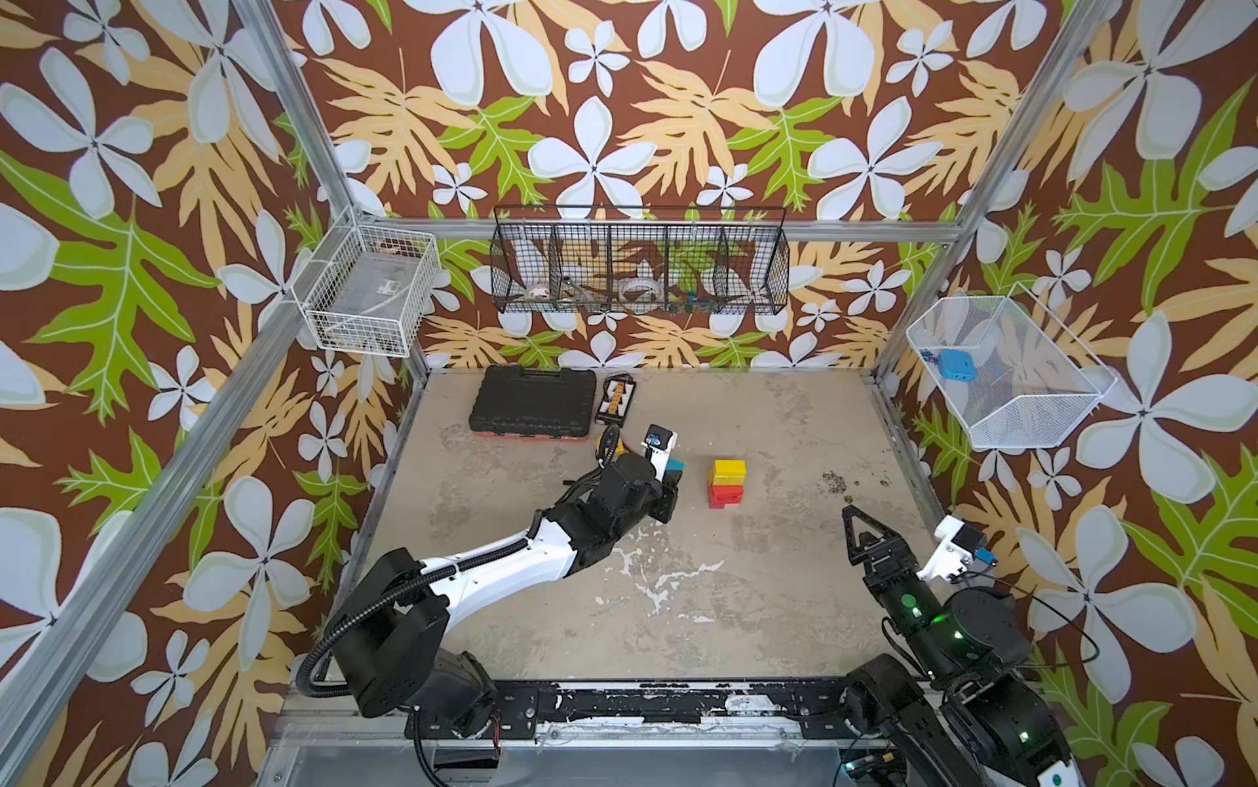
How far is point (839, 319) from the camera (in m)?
1.147
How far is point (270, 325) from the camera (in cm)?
71.8
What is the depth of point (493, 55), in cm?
73.9
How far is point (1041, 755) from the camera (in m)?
0.469
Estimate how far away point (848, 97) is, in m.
0.789
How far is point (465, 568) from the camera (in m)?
0.488
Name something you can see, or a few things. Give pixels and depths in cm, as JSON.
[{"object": "black tool case", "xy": [519, 403], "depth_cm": 110.5}, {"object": "black wire basket", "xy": [610, 258], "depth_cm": 98.7}, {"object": "white wire basket", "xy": [367, 288], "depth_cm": 86.9}, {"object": "white mesh basket", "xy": [1014, 376], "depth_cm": 83.0}, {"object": "blue object in basket", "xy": [954, 363], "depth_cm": 87.8}]
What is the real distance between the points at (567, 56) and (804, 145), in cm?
42.1
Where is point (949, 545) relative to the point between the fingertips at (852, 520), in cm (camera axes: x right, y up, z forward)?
7.7, -1.3, -8.5
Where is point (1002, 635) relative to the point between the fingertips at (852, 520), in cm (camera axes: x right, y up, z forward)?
4.8, -6.8, -20.5
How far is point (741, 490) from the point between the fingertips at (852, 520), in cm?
29.9
